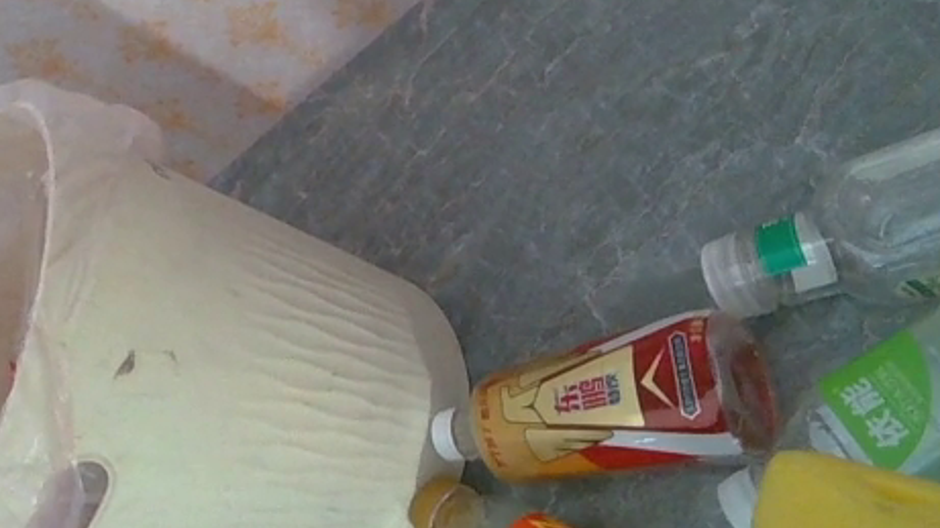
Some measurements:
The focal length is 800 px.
how far is the hand from the white-capped bottle at (902,225) at the finger tips
I need it in cm.
around 31.9 cm
